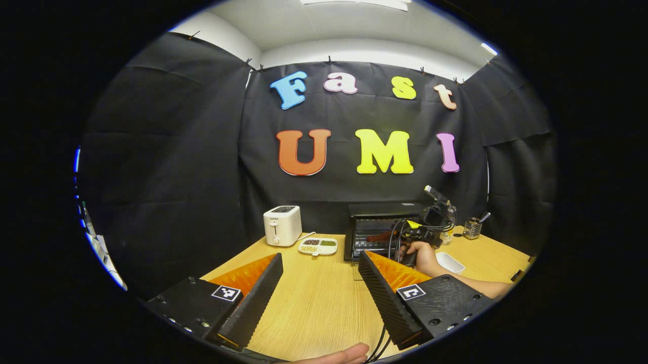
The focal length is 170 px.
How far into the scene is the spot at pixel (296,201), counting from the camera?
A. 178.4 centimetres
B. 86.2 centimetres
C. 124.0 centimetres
B
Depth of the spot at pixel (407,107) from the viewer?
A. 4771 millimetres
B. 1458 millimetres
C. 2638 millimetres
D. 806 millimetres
D
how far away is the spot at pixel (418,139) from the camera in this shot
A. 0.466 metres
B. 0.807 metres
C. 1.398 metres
B
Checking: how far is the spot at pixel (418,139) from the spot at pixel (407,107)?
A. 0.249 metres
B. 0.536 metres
A
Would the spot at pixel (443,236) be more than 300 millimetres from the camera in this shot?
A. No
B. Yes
B
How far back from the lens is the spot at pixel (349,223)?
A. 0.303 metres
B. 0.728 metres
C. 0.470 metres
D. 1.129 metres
C
